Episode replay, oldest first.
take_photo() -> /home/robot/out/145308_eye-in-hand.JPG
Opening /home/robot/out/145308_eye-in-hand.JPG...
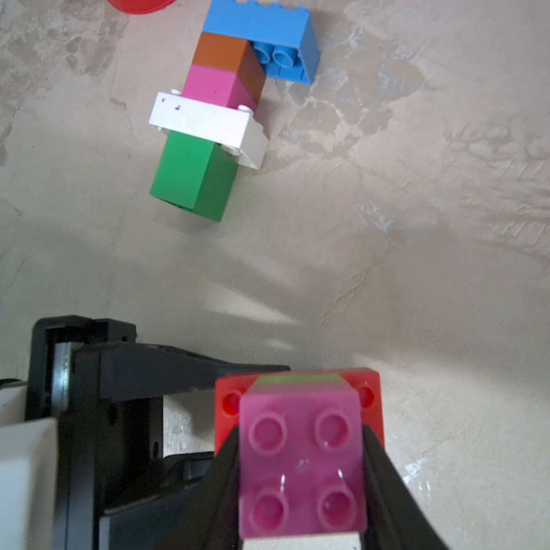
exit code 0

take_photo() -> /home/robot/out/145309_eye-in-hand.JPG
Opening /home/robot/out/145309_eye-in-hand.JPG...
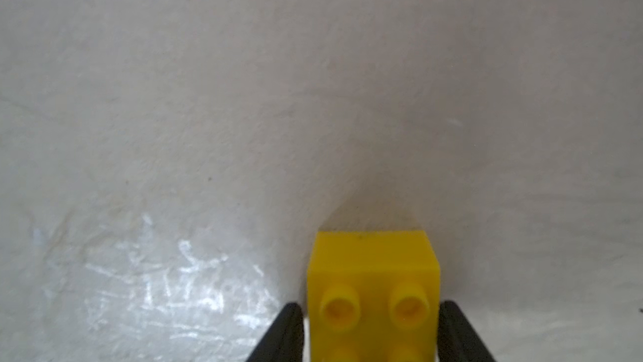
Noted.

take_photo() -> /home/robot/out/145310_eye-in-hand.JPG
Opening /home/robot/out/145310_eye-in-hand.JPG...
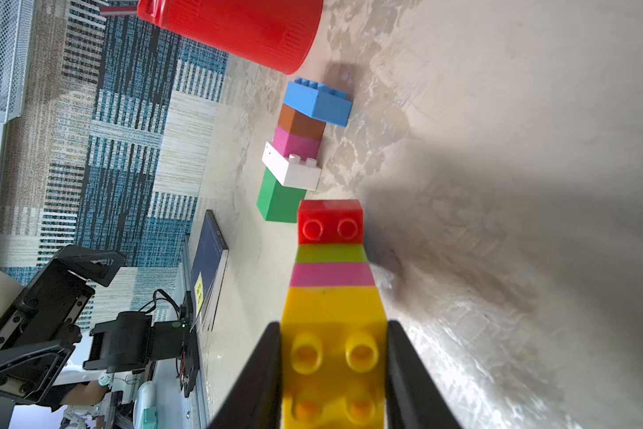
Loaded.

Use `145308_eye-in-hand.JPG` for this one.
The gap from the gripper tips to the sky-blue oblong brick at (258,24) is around 0.20 metres.
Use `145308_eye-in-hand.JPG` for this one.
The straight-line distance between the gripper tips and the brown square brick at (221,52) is 0.20 metres.
